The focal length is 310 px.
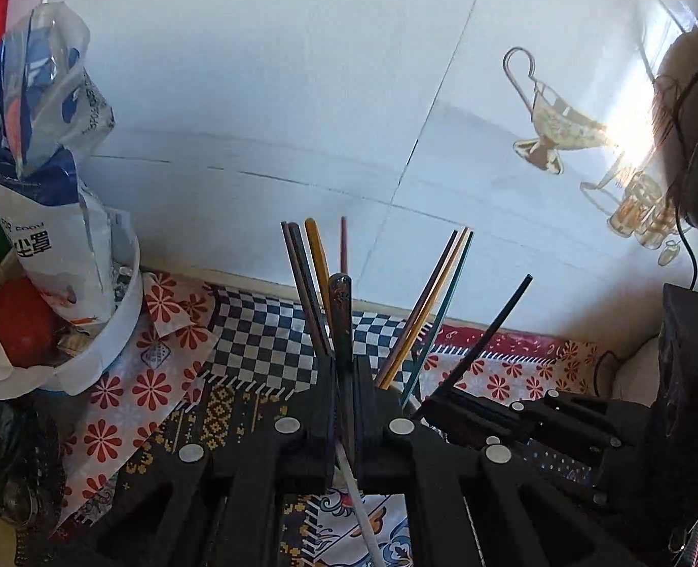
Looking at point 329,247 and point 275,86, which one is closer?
point 275,86

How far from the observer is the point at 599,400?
5.02 inches

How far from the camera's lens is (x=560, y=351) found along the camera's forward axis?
1.282ft

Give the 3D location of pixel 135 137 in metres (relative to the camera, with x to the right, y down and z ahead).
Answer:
(-0.180, -0.124, 0.195)

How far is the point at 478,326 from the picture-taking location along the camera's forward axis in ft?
1.183

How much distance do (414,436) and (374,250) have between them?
0.224 meters

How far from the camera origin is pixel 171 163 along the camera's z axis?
0.218 m

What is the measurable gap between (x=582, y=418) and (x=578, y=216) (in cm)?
20.1

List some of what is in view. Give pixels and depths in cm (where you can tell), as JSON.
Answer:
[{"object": "grey metal utensil", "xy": [341, 310], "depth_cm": 11.8}, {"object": "black chopstick", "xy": [492, 331]}, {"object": "white bowl", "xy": [107, 336], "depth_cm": 18.9}]

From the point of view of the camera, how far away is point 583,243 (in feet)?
0.842

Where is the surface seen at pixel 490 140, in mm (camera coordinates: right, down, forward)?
(105, -106, 196)

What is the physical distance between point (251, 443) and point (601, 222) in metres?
0.340

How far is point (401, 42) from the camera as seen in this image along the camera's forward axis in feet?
0.490

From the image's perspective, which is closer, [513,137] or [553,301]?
[513,137]

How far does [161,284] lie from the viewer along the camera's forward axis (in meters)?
0.303

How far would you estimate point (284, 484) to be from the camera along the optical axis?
0.214 ft

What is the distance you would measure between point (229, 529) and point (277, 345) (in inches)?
11.49

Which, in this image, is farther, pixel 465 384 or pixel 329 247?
pixel 465 384
